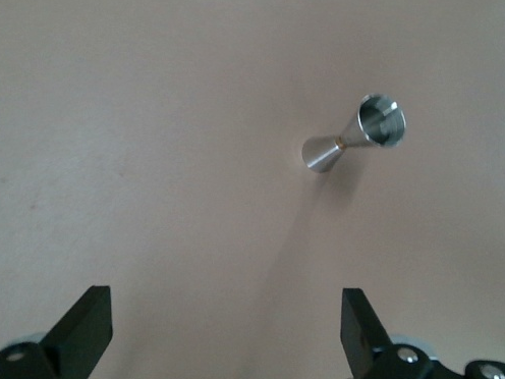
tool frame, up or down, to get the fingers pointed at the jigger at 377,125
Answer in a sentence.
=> The gripper should go up.
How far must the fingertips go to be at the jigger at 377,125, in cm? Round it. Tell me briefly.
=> About 25 cm from the jigger at 377,125.
